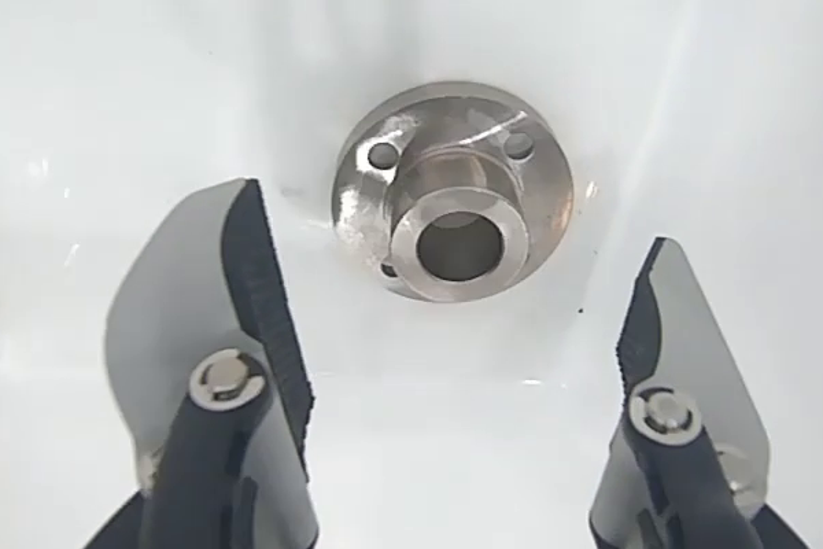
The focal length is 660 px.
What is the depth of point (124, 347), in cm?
9.3
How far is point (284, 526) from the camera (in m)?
0.088
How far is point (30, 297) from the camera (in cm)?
16.7
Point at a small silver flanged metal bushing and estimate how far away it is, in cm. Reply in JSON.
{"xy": [454, 183], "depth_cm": 13.5}
